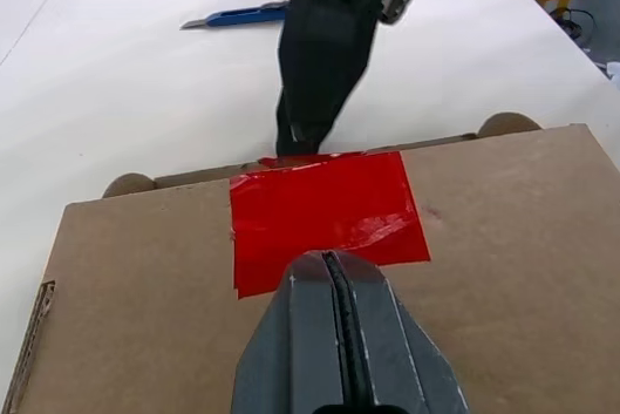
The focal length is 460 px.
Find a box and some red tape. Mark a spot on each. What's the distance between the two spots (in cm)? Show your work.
Box: pixel (540, 293), depth ≈ 10.3 cm
Red tape: pixel (351, 203), depth ≈ 12.1 cm
Gap in the image plane ≈ 4.6 cm
Depth gap = 12.1 - 10.3 = 1.8 cm
Total distance = √(gap in the image plane² + depth gap²) = √(4.6² + 1.8²) = 4.9 cm
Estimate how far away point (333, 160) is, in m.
0.13
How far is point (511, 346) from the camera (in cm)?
9.7
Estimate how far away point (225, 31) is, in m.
0.40
